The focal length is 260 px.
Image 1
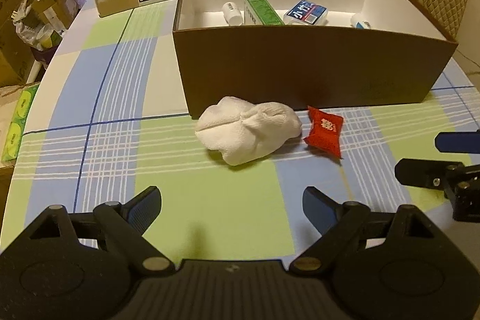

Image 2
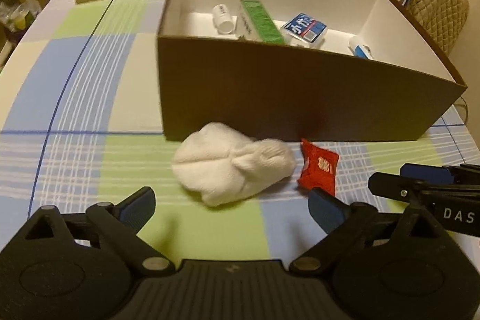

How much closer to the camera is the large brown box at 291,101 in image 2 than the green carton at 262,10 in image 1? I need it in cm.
12.5 centimetres.
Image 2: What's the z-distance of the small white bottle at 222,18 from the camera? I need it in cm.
Approximately 34.7 centimetres.
